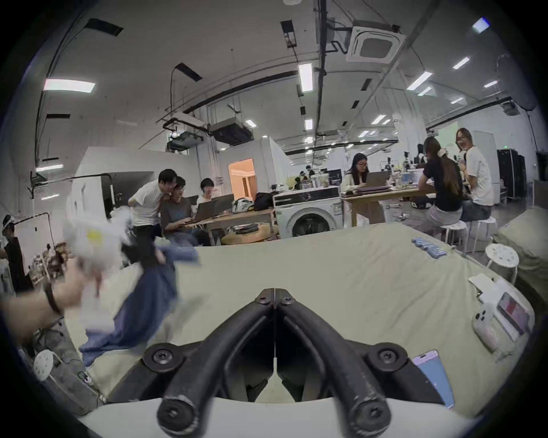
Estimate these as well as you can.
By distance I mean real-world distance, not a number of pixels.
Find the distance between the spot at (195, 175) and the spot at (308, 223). 5.92m.
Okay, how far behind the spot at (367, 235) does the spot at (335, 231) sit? 0.20m.
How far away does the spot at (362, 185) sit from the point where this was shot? 1.75m.
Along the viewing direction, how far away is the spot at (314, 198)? 1.35m.
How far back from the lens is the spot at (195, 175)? 5.89m.
